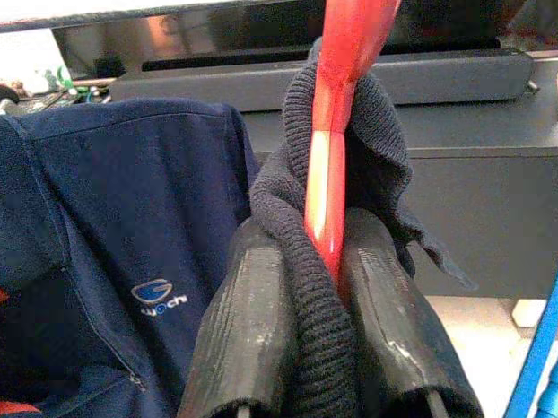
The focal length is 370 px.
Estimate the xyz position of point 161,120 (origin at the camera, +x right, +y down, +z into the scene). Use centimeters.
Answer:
(-8.1, -6.1, 25.2)

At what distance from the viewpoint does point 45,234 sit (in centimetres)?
23.8

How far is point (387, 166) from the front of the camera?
0.314 ft

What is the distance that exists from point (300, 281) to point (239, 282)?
0.035 ft

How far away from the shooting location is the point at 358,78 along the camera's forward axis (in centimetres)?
7.8

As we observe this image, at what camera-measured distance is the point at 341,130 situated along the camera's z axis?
0.081 m

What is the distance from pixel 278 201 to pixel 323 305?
0.028m

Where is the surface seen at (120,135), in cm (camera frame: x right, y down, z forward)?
(-10.6, -4.9, 24.3)

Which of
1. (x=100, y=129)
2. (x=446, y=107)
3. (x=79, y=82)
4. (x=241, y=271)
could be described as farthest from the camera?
(x=79, y=82)

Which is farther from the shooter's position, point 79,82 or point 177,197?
point 79,82

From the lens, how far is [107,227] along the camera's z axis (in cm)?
26.0

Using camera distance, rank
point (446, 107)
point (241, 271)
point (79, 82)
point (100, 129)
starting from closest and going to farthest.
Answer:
1. point (241, 271)
2. point (100, 129)
3. point (446, 107)
4. point (79, 82)

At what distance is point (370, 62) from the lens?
2.95 inches

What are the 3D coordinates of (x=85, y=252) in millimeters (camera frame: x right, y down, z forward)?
(-137, 31, 258)

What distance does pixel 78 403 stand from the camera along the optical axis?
285 mm

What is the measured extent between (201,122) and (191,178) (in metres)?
0.042

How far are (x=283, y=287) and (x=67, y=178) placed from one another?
22.4 centimetres

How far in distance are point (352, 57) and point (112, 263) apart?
256 millimetres

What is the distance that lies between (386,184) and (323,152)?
0.029m

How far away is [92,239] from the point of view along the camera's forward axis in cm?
26.0

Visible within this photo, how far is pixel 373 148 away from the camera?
0.294 ft

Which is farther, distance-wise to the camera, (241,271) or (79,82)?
(79,82)
